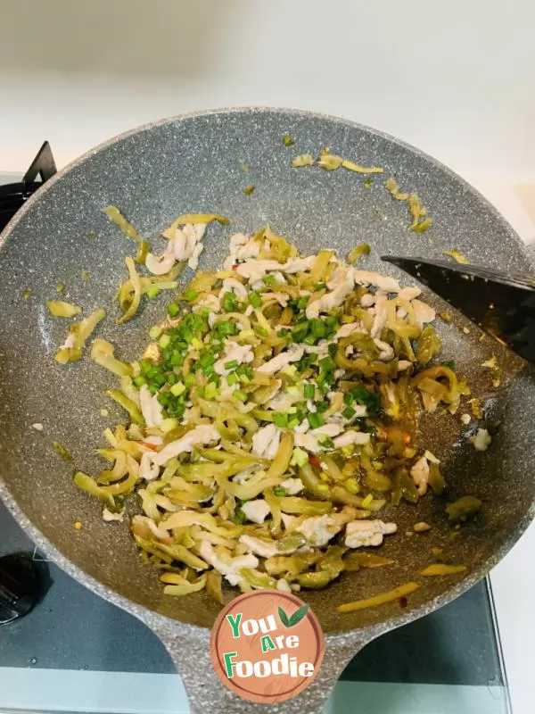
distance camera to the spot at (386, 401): 48.3 centimetres.
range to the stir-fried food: 47.1 centimetres.
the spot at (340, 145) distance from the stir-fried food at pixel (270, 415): 15.5 centimetres.
